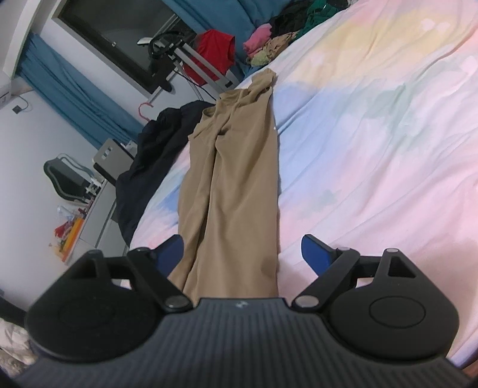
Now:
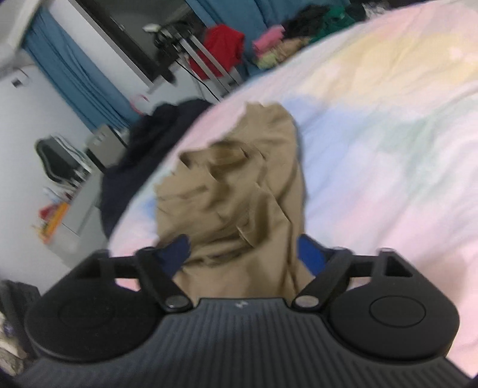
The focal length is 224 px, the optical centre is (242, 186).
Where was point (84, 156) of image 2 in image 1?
[92, 172]
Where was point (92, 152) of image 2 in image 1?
[101, 166]
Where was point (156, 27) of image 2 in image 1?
[149, 39]
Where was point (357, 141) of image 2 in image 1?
[345, 113]
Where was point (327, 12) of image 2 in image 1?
[311, 5]
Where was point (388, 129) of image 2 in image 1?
[371, 99]
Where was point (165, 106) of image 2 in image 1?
[168, 110]
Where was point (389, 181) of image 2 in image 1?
[376, 139]
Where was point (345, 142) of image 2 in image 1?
[335, 116]
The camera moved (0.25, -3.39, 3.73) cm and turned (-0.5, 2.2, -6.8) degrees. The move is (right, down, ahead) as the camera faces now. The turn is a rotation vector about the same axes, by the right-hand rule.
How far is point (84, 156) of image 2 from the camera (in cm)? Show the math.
Match in image 1: (92, 172)
Lens distortion: too large to triangulate
Depth ≈ 152.1 cm
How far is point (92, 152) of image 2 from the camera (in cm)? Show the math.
Match in image 1: (101, 166)
Lens distortion: too large to triangulate
Depth ≈ 114.9 cm
